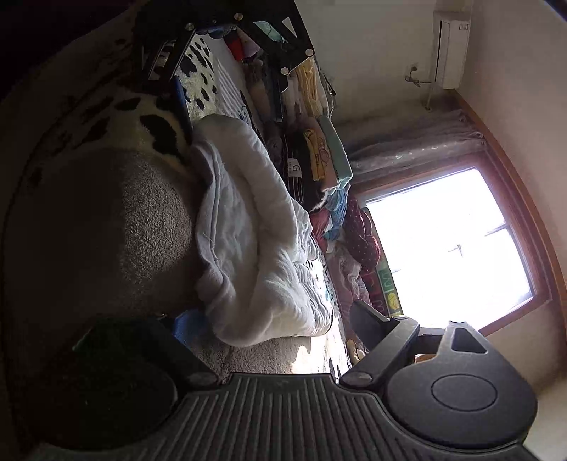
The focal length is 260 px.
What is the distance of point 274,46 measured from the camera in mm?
180

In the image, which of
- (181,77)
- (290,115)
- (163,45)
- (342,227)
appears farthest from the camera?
(342,227)

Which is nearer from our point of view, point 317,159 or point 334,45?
point 317,159

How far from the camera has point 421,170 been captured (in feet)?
6.651

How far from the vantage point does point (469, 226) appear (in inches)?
70.41

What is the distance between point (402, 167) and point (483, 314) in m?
1.410

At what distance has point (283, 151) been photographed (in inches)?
24.37

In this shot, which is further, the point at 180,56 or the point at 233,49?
the point at 233,49

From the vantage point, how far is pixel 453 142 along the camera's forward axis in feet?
6.064

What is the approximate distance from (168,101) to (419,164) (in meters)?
2.337

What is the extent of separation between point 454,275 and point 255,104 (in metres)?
1.878

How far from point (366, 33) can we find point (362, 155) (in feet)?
3.467

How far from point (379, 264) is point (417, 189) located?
0.785 metres

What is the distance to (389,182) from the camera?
2084mm

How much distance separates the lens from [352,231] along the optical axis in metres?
1.470

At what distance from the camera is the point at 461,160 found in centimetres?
195.1

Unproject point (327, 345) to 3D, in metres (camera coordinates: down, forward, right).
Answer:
(0.247, 0.573, 0.109)

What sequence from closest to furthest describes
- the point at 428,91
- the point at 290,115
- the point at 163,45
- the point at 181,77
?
1. the point at 163,45
2. the point at 181,77
3. the point at 290,115
4. the point at 428,91

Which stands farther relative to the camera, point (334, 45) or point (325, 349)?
point (334, 45)

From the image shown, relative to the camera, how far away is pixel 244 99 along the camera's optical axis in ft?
1.647

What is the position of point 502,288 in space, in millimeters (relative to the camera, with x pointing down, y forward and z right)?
(392, 1534, 1786)

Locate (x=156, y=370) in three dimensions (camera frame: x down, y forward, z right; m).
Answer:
(0.032, 0.054, -0.031)

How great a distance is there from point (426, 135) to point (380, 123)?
473mm
